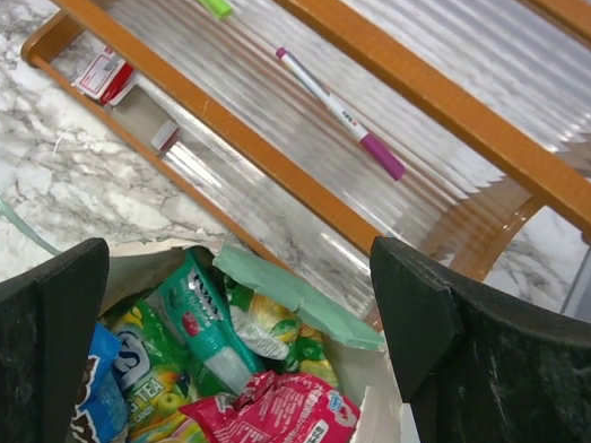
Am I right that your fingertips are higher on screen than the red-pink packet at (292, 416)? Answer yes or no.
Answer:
Yes.
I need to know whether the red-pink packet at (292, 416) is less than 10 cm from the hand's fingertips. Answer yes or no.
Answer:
No.
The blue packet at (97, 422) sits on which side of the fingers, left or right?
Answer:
Left.
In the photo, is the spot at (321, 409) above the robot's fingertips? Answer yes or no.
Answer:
No.
